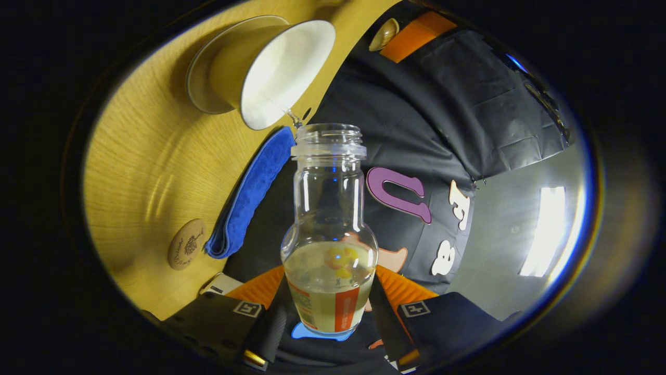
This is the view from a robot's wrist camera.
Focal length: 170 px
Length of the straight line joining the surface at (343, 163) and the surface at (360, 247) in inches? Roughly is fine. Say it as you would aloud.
two inches

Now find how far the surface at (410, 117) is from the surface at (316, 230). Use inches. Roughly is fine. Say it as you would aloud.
thirty-three inches

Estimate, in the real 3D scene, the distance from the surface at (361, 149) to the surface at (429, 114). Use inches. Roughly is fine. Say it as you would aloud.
thirty-three inches

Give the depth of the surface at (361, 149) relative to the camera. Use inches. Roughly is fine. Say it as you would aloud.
three inches

